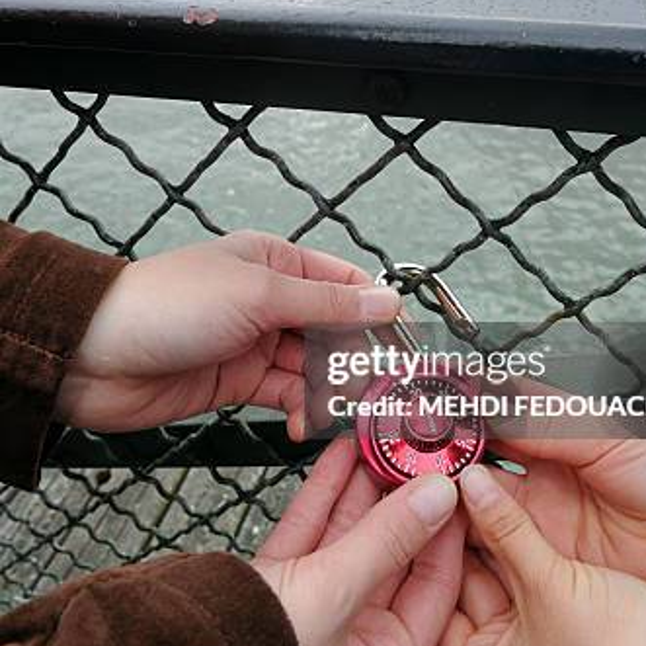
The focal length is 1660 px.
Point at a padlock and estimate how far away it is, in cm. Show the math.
Location: (422, 404)
Endpoints: (412, 479), (434, 276)
Span in the image = √((434 − 412)² + (479 − 276)²) = 204 px
True span ≈ 7.6 cm
Distance = focal length × true span ÷ span in the image = 1660 × 7.6 ÷ 204 = 61.8 cm
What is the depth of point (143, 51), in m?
0.59
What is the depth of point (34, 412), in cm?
58.7
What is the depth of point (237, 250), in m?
0.63
